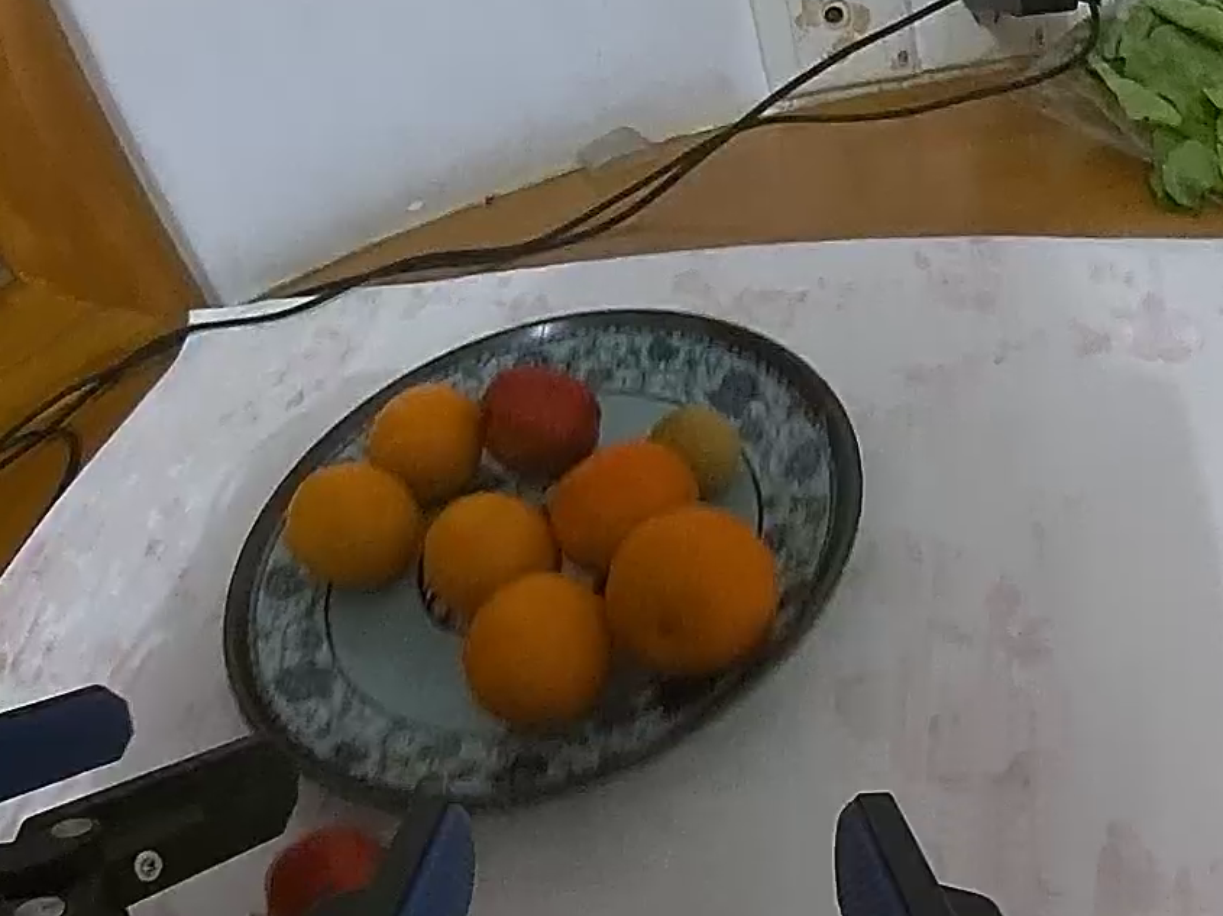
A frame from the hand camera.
Scanning sideways across the image, starting from which edge, left or right, would the blue-patterned plate at pixel (x=355, y=682) turn up sooner?
(A) left
(B) right
A
To hide the part of the blue-patterned plate at pixel (x=355, y=682), which half of the photo should you cover, the left or right?
(A) right
(B) left
B
